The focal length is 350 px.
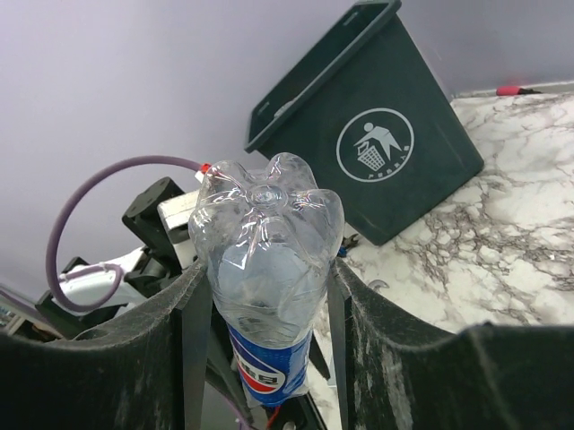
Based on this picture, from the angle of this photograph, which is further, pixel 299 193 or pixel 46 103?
pixel 46 103

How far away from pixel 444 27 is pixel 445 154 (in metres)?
0.34

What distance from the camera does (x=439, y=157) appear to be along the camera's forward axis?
0.61 m

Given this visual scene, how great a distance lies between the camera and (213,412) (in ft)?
2.52

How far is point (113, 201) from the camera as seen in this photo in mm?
756

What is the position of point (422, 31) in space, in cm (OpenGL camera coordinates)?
(31.1, 43.4, -81.2)

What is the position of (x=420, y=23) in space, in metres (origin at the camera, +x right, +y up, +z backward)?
(0.299, 0.445, -0.798)

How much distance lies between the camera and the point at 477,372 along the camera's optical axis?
3.4cm

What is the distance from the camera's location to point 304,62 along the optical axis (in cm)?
74.4

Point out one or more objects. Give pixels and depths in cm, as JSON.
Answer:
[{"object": "bottle", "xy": [269, 260], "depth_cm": 13.1}]

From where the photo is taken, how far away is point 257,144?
0.56m

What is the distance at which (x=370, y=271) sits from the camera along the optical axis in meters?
0.70

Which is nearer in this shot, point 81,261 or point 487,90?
point 81,261

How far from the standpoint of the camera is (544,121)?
2.011ft

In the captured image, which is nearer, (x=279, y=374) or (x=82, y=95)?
(x=279, y=374)

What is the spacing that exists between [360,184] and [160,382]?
22.81 inches

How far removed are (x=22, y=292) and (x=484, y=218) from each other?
0.93 m

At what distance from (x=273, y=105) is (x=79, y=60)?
39.0 cm
